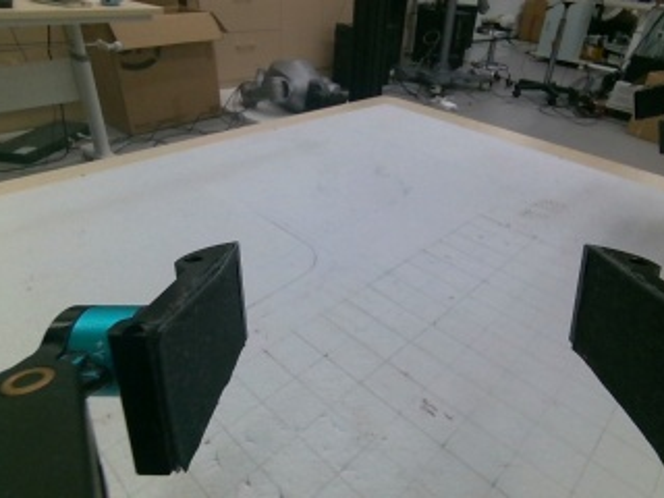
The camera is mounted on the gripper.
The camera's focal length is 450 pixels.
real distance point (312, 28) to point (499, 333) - 325.1 cm
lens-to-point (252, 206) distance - 35.6 cm
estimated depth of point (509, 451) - 18.4 cm
